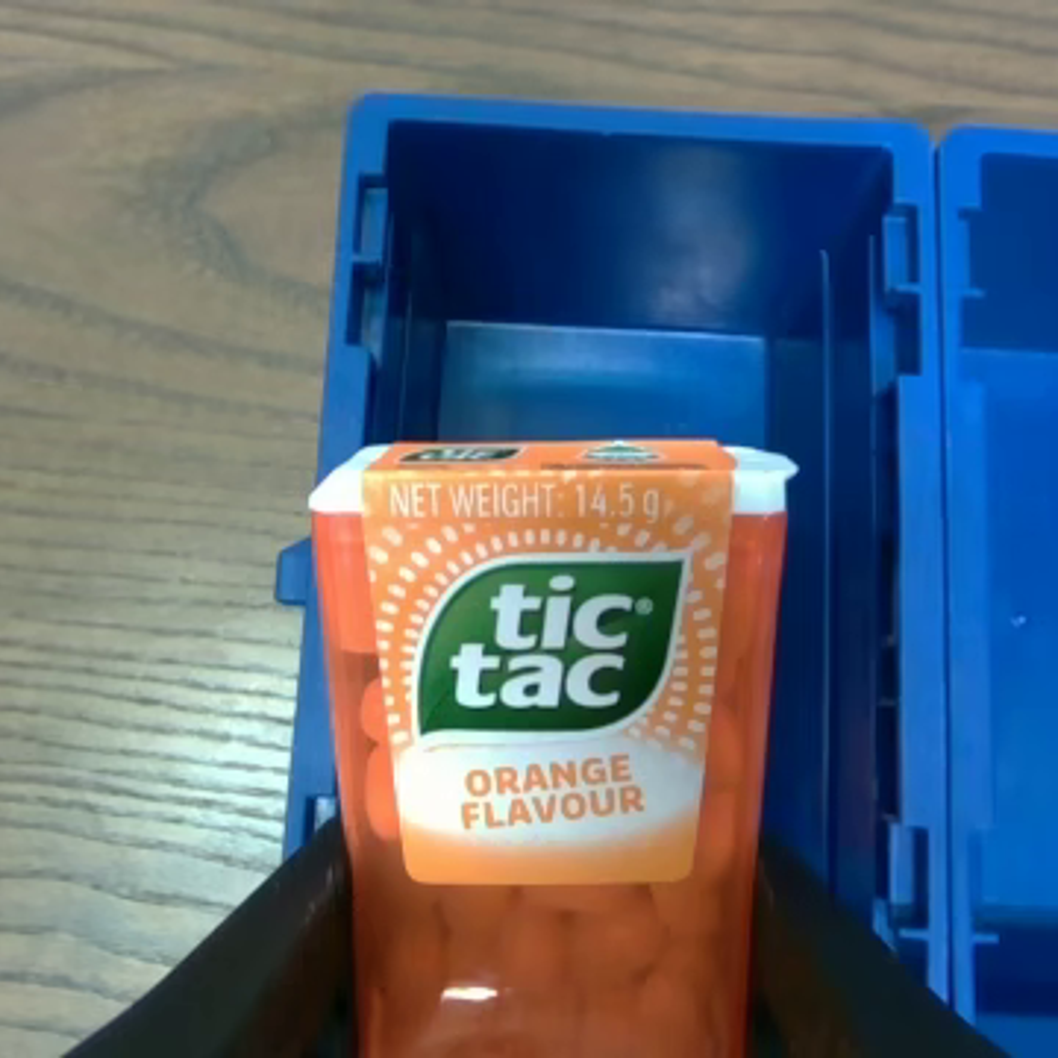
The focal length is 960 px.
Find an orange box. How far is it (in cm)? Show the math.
Pixel: (548, 574)
Edge pixels: (336, 749), (765, 749)
Apparent size = 765 - 336 = 429 px
True size ≈ 3.1 cm
Distance from the camera = focal length · true size / apparent size = 960 · 3.1 / 429 = 6.9 cm
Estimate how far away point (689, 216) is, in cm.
18.4
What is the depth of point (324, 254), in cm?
24.5
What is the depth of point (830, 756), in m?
0.173
